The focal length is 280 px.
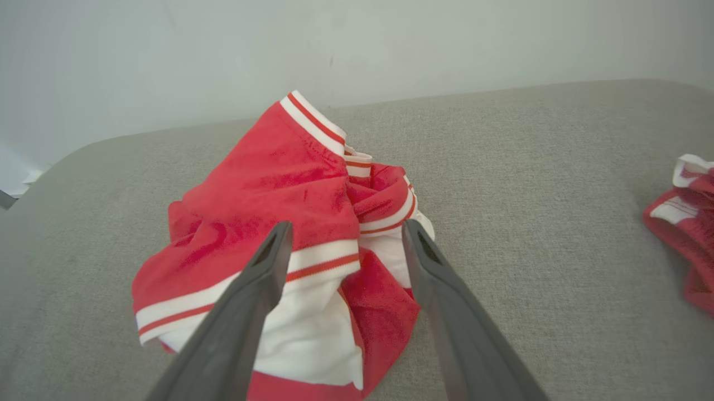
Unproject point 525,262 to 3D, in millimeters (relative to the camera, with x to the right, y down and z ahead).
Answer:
(121, 29, 192)

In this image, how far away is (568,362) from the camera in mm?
155

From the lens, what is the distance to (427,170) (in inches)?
10.29

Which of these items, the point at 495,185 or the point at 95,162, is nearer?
the point at 495,185

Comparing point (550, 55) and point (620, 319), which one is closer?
point (620, 319)

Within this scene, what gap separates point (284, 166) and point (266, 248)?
0.265 ft

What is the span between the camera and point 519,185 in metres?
0.232

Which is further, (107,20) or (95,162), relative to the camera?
(107,20)

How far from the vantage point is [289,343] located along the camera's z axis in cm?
13.0

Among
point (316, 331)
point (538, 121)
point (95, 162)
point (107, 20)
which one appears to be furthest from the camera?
point (107, 20)

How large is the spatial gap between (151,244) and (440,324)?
1.007ft

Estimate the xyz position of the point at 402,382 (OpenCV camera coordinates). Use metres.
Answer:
(0.029, 0.101, 0.168)

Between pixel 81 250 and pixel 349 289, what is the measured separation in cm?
33.5

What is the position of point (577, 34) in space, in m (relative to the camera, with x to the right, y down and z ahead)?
(0.351, -0.298, 0.410)

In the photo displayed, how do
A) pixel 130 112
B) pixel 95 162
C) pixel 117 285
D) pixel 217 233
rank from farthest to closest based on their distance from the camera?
pixel 130 112, pixel 95 162, pixel 117 285, pixel 217 233

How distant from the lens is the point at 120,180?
0.368m

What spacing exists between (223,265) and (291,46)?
0.481 metres

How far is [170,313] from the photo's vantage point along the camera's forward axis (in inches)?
5.32

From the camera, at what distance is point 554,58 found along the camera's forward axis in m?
0.441

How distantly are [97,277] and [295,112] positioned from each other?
27.3 cm

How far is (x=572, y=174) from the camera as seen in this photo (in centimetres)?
23.1

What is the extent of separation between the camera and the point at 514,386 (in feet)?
0.175

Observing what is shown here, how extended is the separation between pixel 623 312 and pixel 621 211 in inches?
3.33
